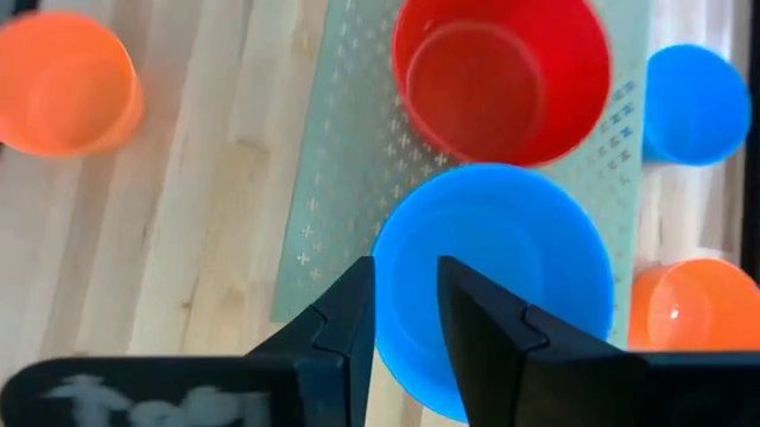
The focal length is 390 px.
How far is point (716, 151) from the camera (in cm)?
37.2
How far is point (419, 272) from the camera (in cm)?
21.3
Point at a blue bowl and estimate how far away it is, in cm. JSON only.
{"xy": [697, 114], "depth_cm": 39.9}
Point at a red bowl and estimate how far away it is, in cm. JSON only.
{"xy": [502, 67], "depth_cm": 23.8}
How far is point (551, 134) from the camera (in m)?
0.224
